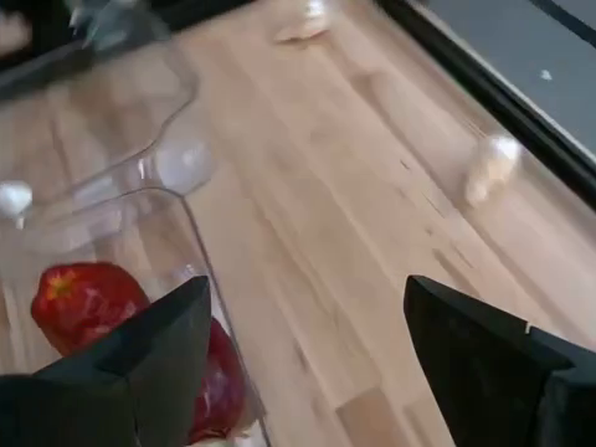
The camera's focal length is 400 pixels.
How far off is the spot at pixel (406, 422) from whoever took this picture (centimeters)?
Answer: 28.6
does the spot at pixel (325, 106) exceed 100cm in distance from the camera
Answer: No.
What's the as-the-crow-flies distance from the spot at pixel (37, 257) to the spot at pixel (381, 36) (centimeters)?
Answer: 43.9
